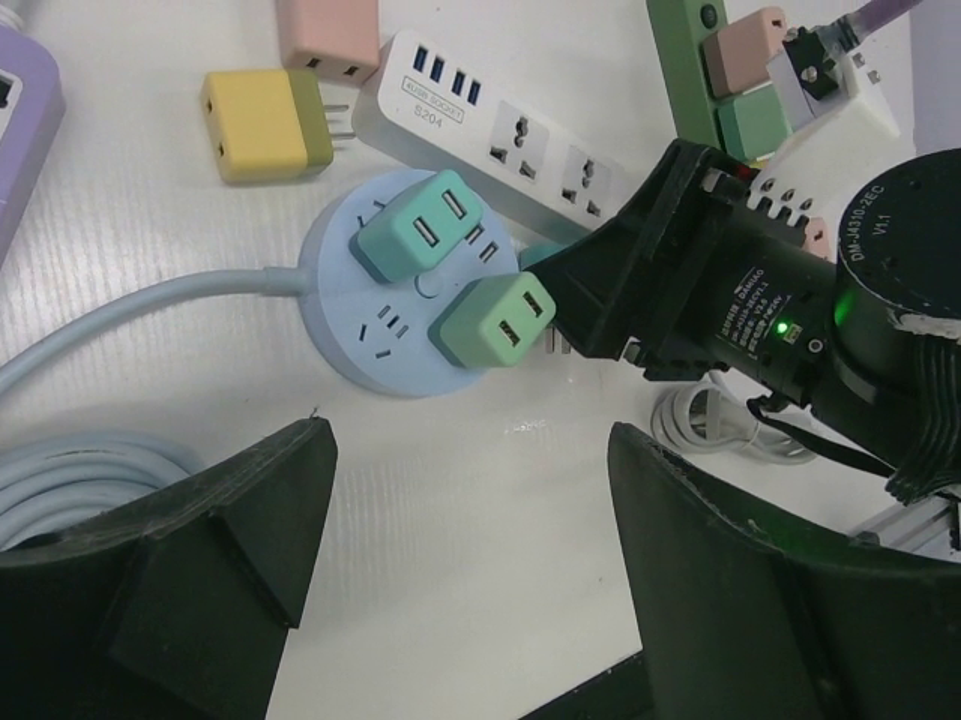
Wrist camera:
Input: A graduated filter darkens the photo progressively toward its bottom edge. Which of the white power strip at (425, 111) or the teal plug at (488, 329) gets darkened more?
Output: the teal plug
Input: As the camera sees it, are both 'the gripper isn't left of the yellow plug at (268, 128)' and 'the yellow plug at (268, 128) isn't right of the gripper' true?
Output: yes
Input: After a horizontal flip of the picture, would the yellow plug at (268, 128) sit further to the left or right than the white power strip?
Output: right
